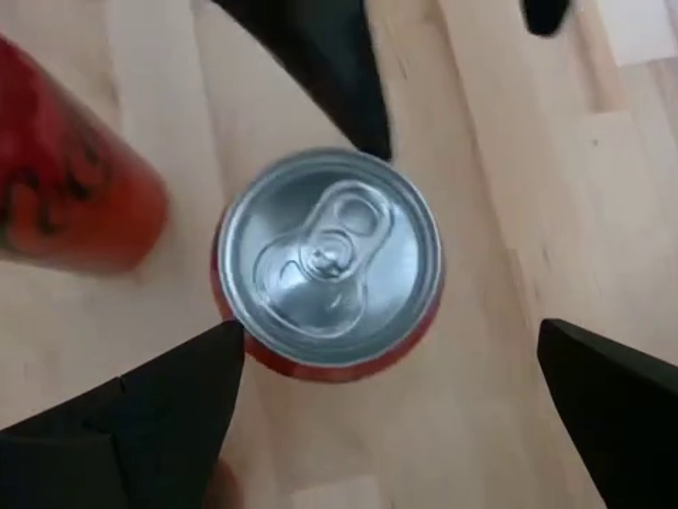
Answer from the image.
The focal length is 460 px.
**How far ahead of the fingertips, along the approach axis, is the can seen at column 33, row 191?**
3 centimeters

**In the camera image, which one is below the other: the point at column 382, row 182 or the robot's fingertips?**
the robot's fingertips

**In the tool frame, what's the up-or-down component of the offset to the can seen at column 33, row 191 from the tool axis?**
up 3 centimeters

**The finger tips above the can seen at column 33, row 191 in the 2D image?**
no

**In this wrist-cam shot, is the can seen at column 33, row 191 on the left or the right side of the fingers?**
left

